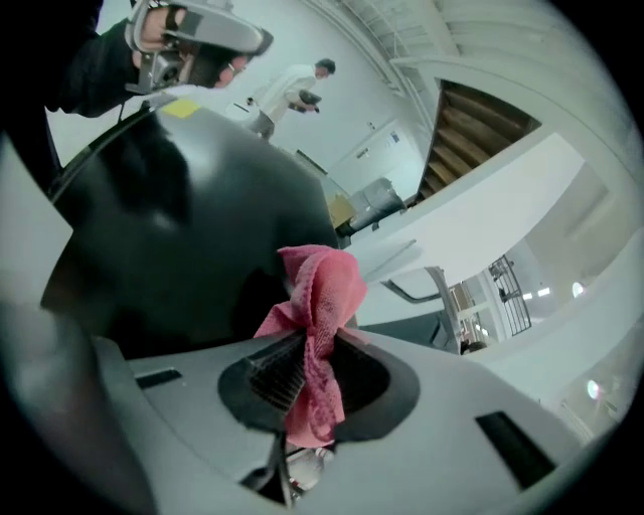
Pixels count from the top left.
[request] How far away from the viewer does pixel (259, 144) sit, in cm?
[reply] 24.3 cm
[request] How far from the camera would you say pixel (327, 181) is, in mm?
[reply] 3606 mm
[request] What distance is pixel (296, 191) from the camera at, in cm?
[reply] 26.7 cm
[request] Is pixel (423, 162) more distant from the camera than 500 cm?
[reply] no
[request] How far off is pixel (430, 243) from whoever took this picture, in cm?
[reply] 112.3 cm
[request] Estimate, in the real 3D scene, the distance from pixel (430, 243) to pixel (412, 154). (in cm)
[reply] 333.4 cm
